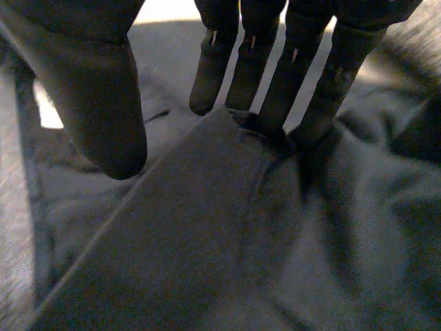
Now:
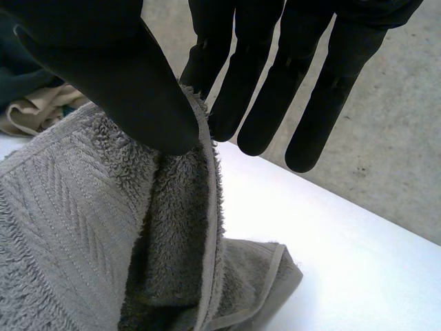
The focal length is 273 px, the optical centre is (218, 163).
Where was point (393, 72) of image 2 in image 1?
out of view
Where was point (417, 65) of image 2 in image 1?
out of view
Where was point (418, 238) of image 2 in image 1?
out of view
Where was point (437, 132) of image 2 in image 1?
out of view
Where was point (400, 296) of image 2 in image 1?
out of view
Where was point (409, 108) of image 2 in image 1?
out of view
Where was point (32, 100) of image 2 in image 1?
out of view
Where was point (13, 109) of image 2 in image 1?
out of view
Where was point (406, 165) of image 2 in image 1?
out of view
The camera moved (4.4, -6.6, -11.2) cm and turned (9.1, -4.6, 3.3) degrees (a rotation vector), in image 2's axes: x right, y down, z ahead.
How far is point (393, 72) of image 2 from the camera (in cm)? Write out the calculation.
Match in image 1: out of view, so can't triangulate
Estimated depth ≈ 51.8 cm
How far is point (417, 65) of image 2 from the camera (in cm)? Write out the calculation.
Match in image 1: out of view, so can't triangulate
Estimated depth ≈ 49.7 cm
